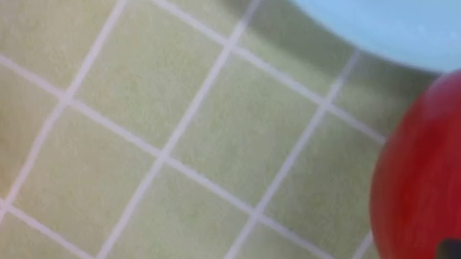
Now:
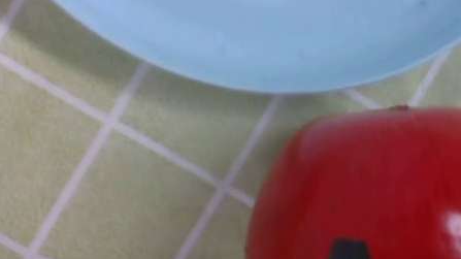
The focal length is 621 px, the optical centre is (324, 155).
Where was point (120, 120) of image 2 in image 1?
[333, 103]
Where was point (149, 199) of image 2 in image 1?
[353, 173]
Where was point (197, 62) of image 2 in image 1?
[405, 51]
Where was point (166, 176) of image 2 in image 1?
[369, 153]
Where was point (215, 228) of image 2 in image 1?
hidden
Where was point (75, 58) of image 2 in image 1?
[299, 50]
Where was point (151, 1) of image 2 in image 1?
out of view
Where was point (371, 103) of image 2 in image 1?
out of view
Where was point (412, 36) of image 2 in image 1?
out of view
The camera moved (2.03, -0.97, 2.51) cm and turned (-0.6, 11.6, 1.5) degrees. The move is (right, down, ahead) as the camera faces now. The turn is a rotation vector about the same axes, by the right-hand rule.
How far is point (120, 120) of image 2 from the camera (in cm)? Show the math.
Same point in image 1: (333, 103)
Lens distortion: small
Without the rotation = (333, 103) rotated by (0.6, -11.6, -1.5) degrees = (204, 97)
Shift in x = 204 - 120 = 84 px
Pixels from centre = 204 - 324 = -120 px
Depth = (focal length * move right - pixels from centre * move ahead) / shift = (621 * 2.03 - (-120) * 2.51) / 84 = (1260.63 - (-301.2)) / 84 = 1561.83 / 84 = 18.6 cm
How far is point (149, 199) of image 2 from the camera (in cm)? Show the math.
Same point in image 1: (353, 173)
Lens distortion: small
Without the rotation = (353, 173) rotated by (0.6, -11.6, -1.5) degrees = (227, 168)
Shift in x = 227 - 149 = 78 px
Pixels from centre = 227 - 324 = -97 px
Depth = (focal length * move right - pixels from centre * move ahead) / shift = (621 * 2.03 - (-97) * 2.51) / 78 = (1260.63 - (-243.47)) / 78 = 1504.1 / 78 = 19.3 cm
